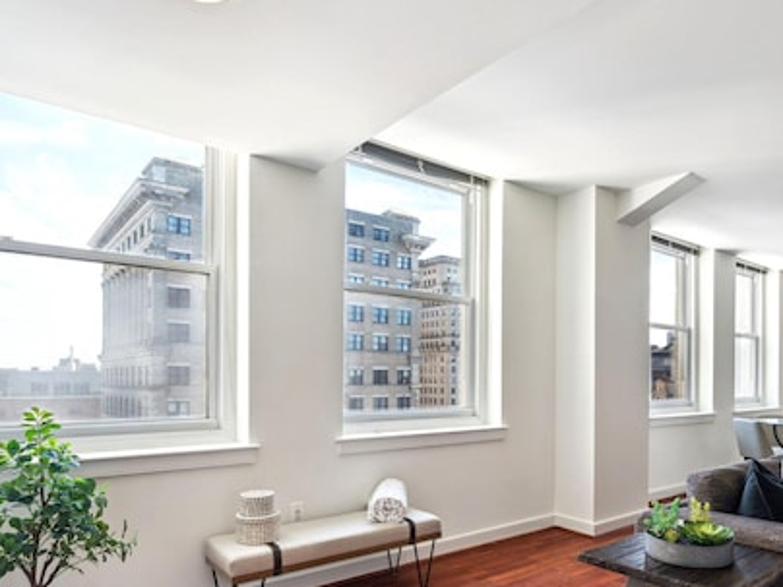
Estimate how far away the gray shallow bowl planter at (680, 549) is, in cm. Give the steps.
Endpoints: (644, 548), (733, 556)
True size ≈ 28.6 cm
Apparent size = √((733 − 644)² + (556 − 548)²) = 89 px
Focal length ≈ 580 px
Distance from the camera = focal length × true size / apparent size = 580 × 28.6 / 89 = 186.4 cm
